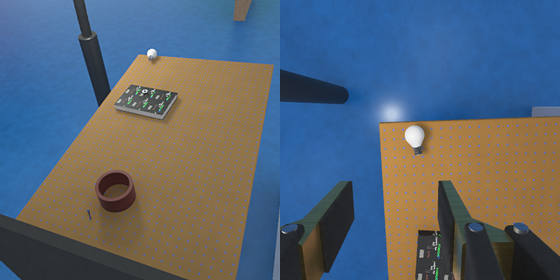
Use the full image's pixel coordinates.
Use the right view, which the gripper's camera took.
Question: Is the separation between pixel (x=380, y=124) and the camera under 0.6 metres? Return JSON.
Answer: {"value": true}

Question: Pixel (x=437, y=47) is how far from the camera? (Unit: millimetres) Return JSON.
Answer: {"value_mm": 1044}

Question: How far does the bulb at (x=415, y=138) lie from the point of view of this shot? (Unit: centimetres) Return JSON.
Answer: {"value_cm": 40.2}

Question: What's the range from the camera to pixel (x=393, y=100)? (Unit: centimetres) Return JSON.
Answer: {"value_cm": 107.8}

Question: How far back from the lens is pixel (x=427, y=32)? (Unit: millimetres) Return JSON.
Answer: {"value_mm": 1033}

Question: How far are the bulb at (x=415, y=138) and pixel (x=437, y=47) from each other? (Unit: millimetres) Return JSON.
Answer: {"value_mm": 790}

